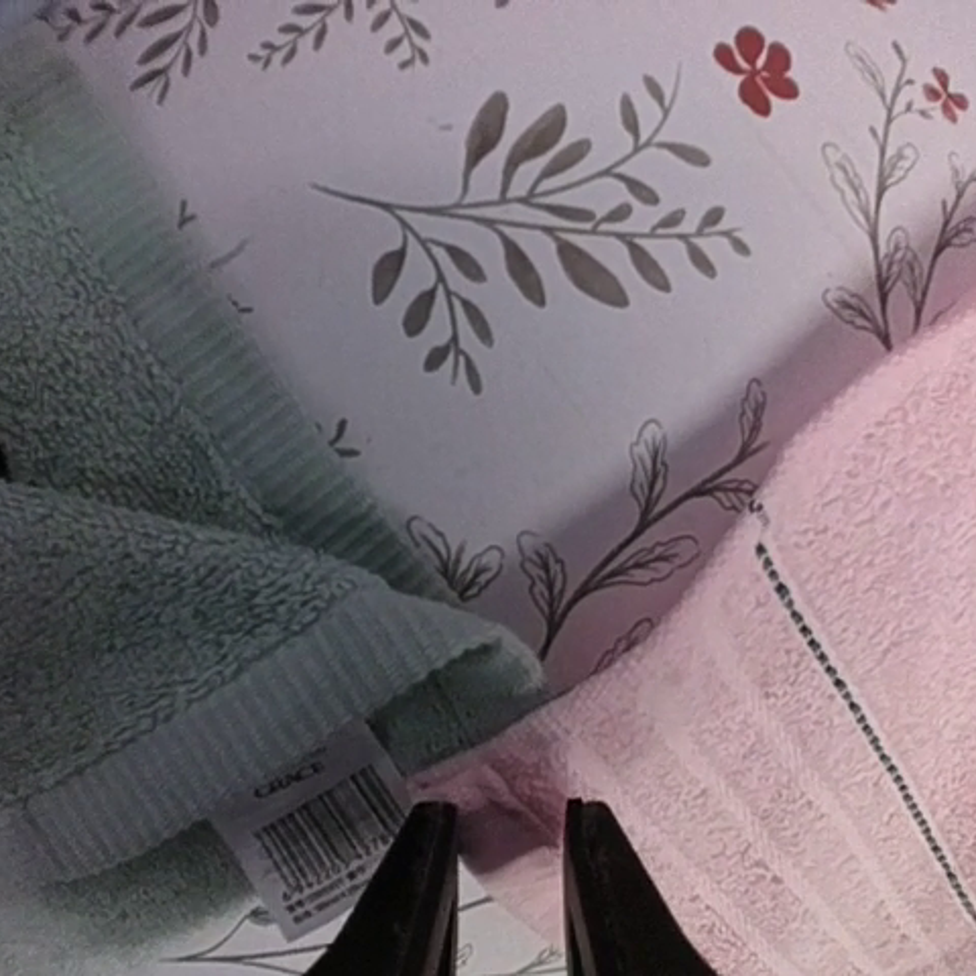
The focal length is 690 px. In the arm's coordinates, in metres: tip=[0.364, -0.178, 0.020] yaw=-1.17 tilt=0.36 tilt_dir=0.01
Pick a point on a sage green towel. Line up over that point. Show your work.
Sage green towel: pixel (131, 621)
Where the gripper would land: (505, 802)
Error right in the picture ~ -0.049 m
Error up in the picture ~ 0.035 m
Picture right, in the arm's axes = (cos(yaw), sin(yaw)) = (cos(-1.17), sin(-1.17)) = (0.390, -0.921)
Picture up, in the arm's axes = (-sin(yaw), cos(yaw)) = (0.921, 0.390)
Move = error right * picture right + error up * picture up = -0.049 * (0.390, -0.921) + 0.035 * (0.921, 0.390) = (0.013, 0.059) m
Target = tip + move = (0.364, -0.178) + (0.013, 0.059) = (0.377, -0.119) m
Length of the move = sqrt(0.013**2 + 0.059**2) = 0.060 m
Lined up before the move (within 0.02 m)? 0.060 >= 0.02, so no
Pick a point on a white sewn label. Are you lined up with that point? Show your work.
White sewn label: pixel (310, 852)
Where the gripper would land: (505, 802)
Error right in the picture ~ -0.031 m
Error up in the picture ~ -0.007 m
Picture right, in the arm's axes = (cos(yaw), sin(yaw)) = (cos(-1.17), sin(-1.17)) = (0.390, -0.921)
Picture up, in the arm's axes = (-sin(yaw), cos(yaw)) = (0.921, 0.390)
Move = error right * picture right + error up * picture up = -0.031 * (0.390, -0.921) + (-0.007) * (0.921, 0.390) = (-0.019, 0.026) m
Target = tip + move = (0.364, -0.178) + (-0.019, 0.026) = (0.345, -0.152) m
Length of the move = sqrt((-0.019)**2 + 0.026**2) = 0.032 m
Lined up (within 0.02 m)? 0.032 >= 0.02, so no
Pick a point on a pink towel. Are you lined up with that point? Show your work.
Pink towel: pixel (875, 761)
Where the gripper would land: (505, 802)
Error right in the picture ~ 0.073 m
Error up in the picture ~ -0.006 m (measured in the arm's xy plane; from this camera angle, the point appears above the landing spot)
Picture right, in the arm's axes = (cos(yaw), sin(yaw)) = (cos(-1.17), sin(-1.17)) = (0.390, -0.921)
Picture up, in the arm's axes = (-sin(yaw), cos(yaw)) = (0.921, 0.390)
Move = error right * picture right + error up * picture up = 0.073 * (0.390, -0.921) + (-0.006) * (0.921, 0.390) = (0.023, -0.070) m
Target = tip + move = (0.364, -0.178) + (0.023, -0.070) = (0.387, -0.248) m
Length of the move = sqrt(0.023**2 + (-0.070)**2) = 0.074 m
Lined up (within 0.02 m)? 0.074 >= 0.02, so no
